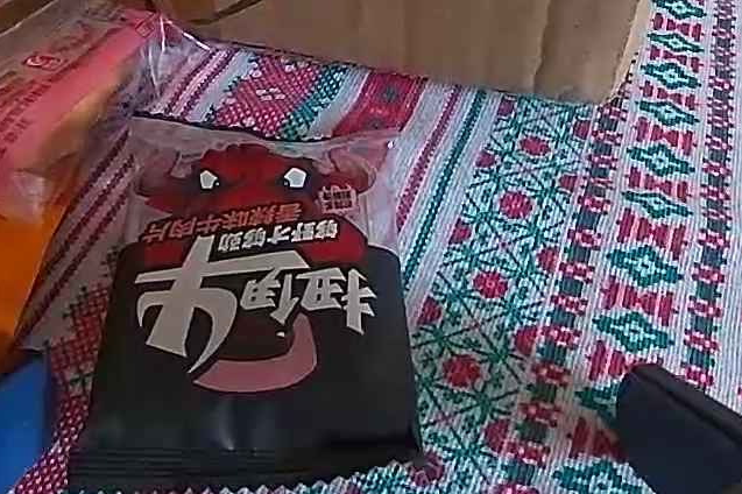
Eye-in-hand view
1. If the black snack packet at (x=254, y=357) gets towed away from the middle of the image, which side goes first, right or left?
left
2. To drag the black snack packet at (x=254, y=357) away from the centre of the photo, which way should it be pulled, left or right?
left
